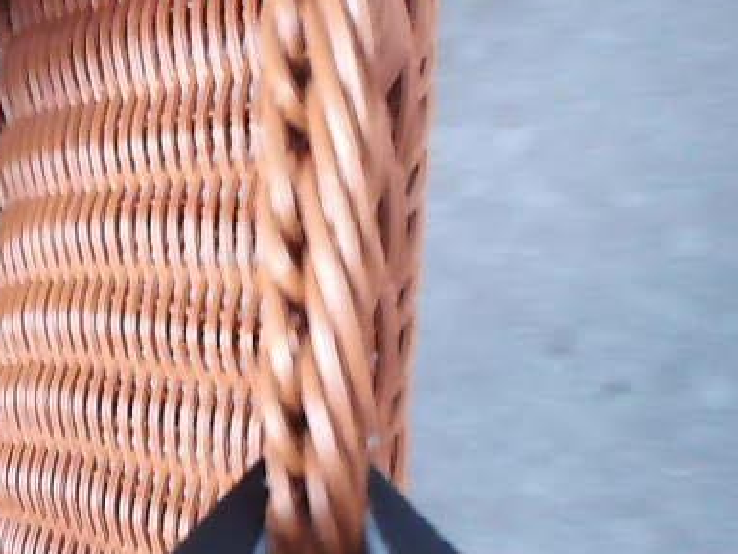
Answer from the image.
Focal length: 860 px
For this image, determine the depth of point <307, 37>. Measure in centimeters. Close to 10.5 cm.
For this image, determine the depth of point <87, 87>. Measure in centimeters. Close to 22.3 cm.
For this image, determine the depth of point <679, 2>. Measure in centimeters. Close to 33.3 cm.
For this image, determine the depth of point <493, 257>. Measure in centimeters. Close to 33.8 cm.
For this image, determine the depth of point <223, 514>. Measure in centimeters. Close to 10.5 cm.
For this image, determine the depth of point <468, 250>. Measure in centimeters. Close to 34.1 cm.
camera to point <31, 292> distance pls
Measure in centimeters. Point <31, 292> sits about 22.4 cm away.
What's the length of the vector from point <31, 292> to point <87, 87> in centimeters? My estimate is 5.6 cm.
